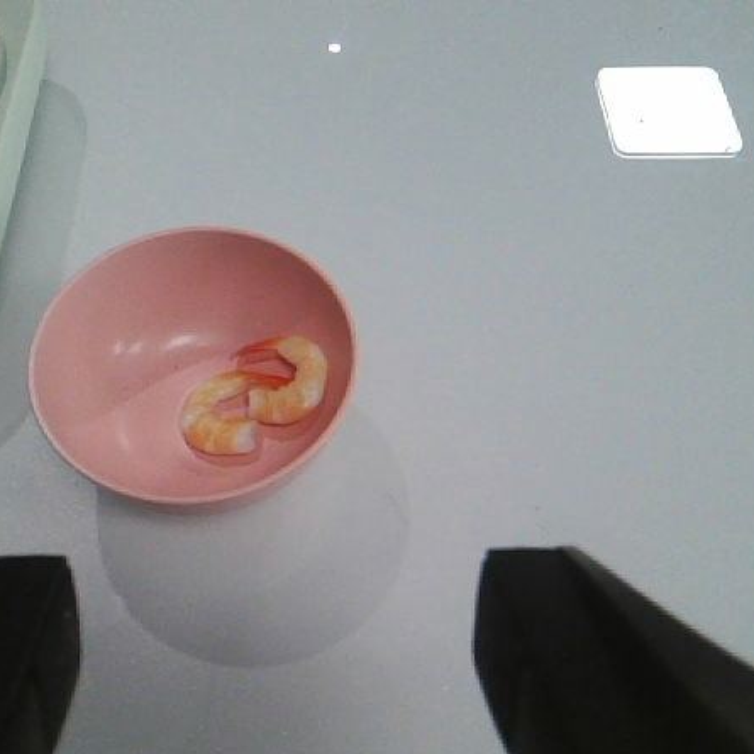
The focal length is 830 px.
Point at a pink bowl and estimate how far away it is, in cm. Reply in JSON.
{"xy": [153, 321], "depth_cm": 38.6}
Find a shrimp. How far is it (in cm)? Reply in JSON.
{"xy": [277, 405], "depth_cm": 36.5}
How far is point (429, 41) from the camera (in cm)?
52.4
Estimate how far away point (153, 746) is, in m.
0.317
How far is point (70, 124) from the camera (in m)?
0.496
